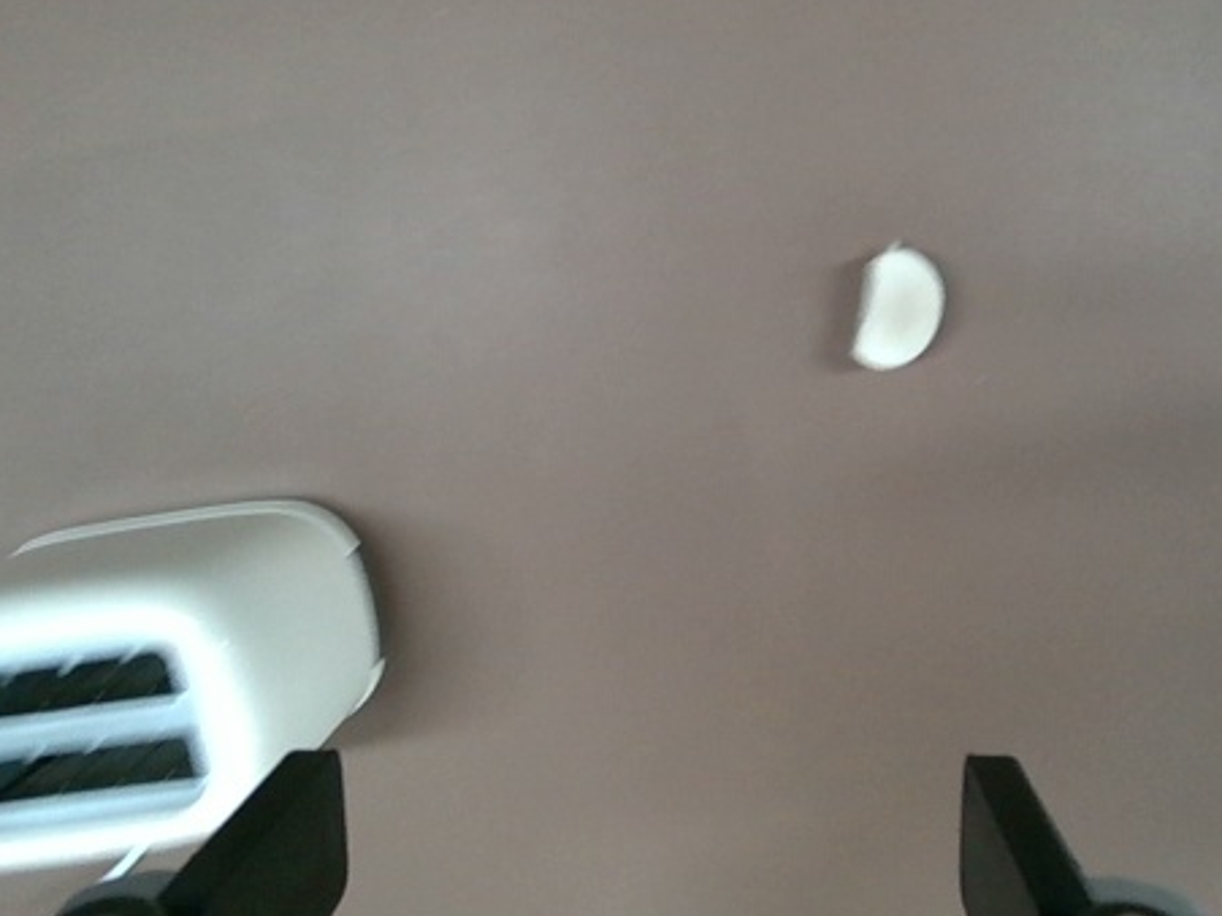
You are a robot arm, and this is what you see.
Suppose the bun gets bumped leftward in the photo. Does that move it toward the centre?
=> yes
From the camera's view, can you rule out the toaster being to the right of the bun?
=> yes
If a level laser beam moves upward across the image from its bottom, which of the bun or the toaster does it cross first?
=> the toaster
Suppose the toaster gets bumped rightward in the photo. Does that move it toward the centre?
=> yes
